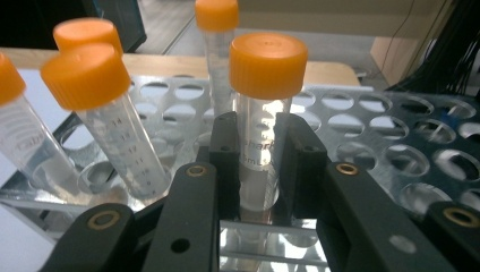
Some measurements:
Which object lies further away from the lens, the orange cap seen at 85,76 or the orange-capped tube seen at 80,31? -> The orange-capped tube
